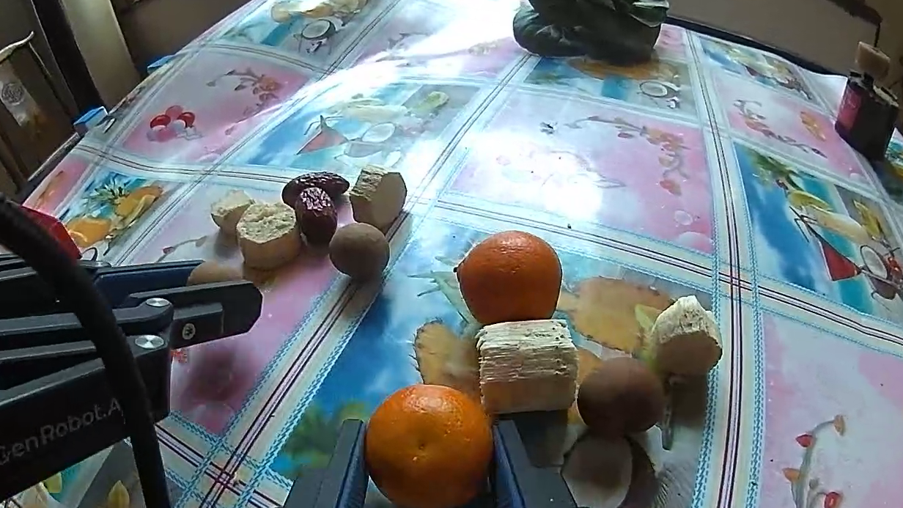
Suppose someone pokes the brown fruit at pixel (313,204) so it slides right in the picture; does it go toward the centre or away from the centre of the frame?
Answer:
toward the centre
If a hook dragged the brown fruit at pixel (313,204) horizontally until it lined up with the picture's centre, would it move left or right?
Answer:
right
